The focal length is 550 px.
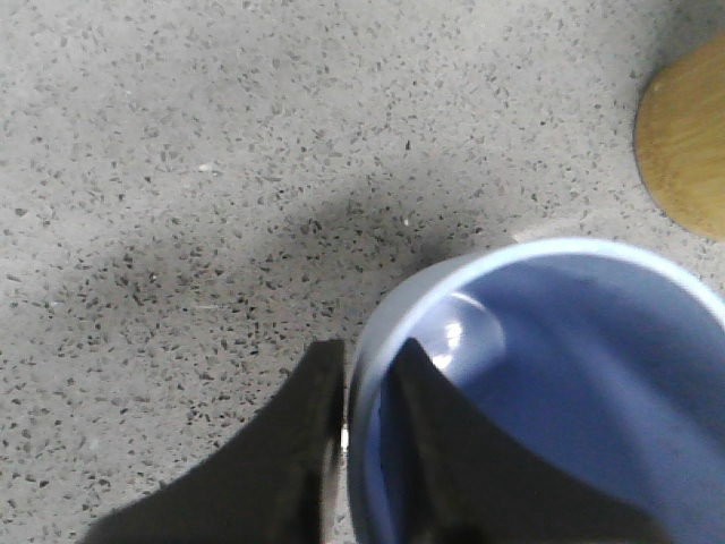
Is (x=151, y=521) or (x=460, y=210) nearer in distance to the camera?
(x=151, y=521)

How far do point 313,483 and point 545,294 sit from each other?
0.099 m

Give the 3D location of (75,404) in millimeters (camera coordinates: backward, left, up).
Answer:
(-181, 93, -51)

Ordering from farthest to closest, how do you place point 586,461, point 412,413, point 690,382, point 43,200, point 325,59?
point 325,59 → point 43,200 → point 586,461 → point 690,382 → point 412,413

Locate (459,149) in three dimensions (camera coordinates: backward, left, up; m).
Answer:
(-0.211, -0.036, 0.037)

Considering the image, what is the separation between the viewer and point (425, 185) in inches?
8.18

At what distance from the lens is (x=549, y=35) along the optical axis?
8.72 inches

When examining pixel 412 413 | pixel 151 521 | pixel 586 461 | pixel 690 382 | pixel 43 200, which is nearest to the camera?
pixel 151 521

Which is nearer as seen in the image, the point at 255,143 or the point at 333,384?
the point at 333,384

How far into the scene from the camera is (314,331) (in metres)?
0.197

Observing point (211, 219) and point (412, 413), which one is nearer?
point (412, 413)

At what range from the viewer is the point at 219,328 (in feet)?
0.627

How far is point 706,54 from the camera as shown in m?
0.197

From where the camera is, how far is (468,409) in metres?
0.087

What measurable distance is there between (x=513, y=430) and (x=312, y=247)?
0.295 ft

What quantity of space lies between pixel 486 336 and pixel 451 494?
12.5 centimetres

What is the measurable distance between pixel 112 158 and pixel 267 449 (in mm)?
146

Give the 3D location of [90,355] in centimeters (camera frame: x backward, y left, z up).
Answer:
(-18.3, 9.0, -3.6)

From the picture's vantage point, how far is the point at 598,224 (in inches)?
8.61

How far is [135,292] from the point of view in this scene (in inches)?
7.38

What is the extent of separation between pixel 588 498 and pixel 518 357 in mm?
118

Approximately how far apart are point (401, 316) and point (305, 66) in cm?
12.9

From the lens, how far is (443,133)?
21.1 centimetres
